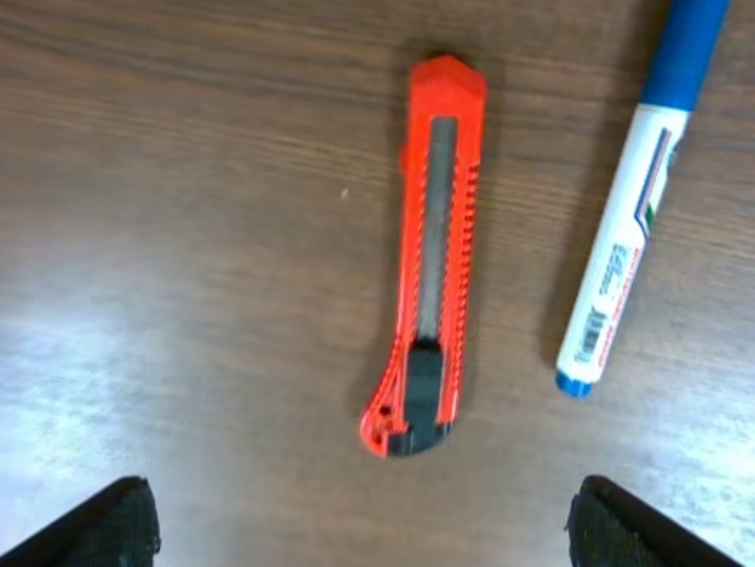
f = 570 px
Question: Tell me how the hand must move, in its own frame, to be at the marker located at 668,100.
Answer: right: 0.089 m, up: 0.054 m and forward: 0.105 m

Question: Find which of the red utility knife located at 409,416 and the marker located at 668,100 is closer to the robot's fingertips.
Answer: closer: the red utility knife

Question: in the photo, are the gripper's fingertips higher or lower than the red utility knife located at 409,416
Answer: lower

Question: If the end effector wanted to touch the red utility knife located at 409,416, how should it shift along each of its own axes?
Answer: right: 0.016 m, down: 0.061 m and forward: 0.104 m

